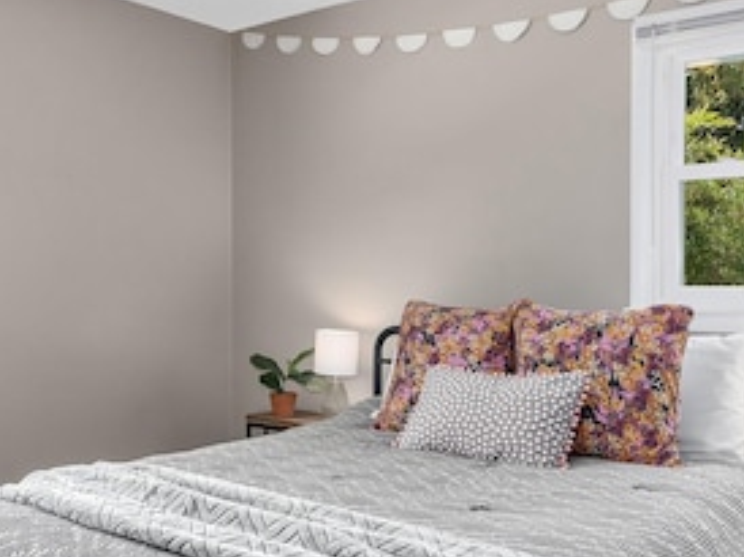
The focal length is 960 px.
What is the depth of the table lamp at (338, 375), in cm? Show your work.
Edge pixels: (338, 328), (335, 412)
Physical size ~ 36.0 cm
Size in pixels = sqrt((338 - 335)**2 + (412 - 328)**2) = 84 px
Distance = focal length * physical size / size in pixels = 960 * 36.0 / 84 = 411.4 cm
